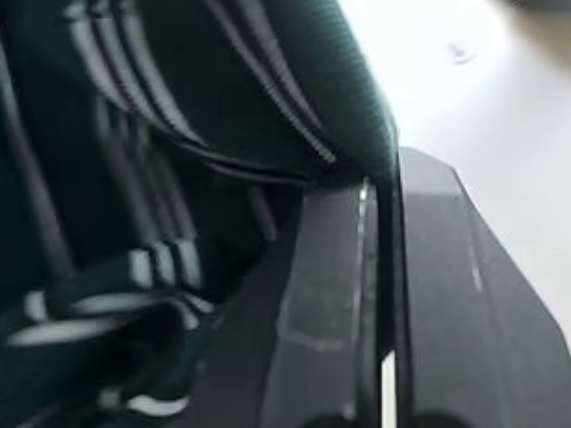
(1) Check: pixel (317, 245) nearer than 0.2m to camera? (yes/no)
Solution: Yes
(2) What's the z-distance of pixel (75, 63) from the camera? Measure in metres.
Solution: 0.129
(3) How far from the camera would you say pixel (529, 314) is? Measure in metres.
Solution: 0.060
